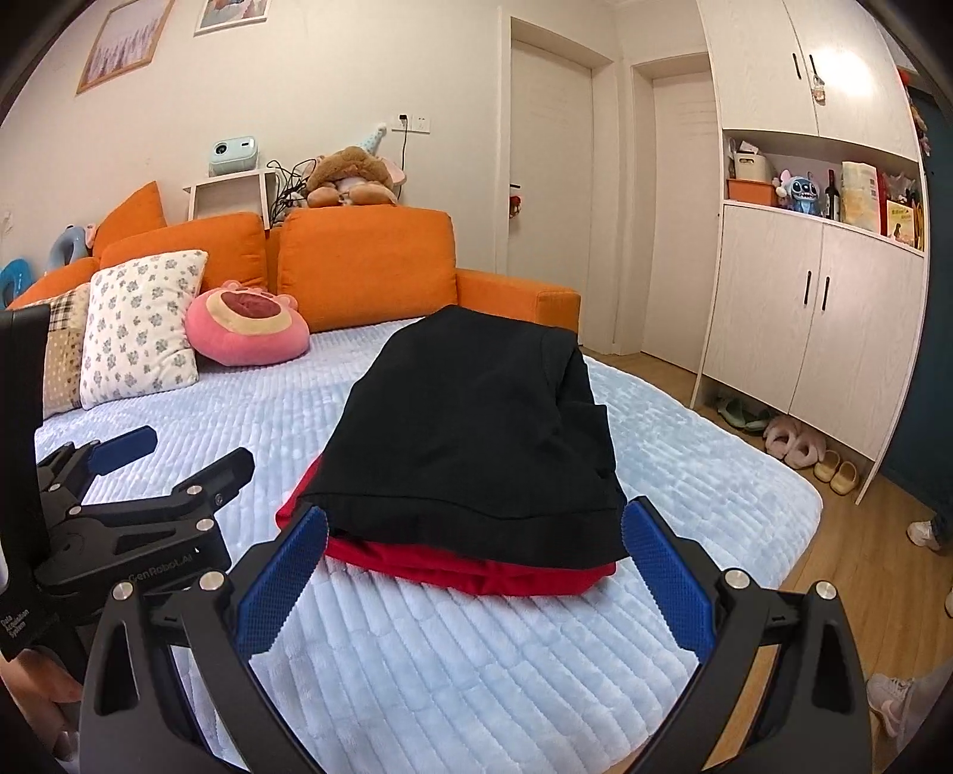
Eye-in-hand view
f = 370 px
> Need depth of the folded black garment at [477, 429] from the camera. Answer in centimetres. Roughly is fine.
29
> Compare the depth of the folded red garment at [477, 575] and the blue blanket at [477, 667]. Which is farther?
folded red garment
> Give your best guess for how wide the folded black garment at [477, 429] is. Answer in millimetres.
231
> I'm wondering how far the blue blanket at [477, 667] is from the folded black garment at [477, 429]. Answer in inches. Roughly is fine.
7
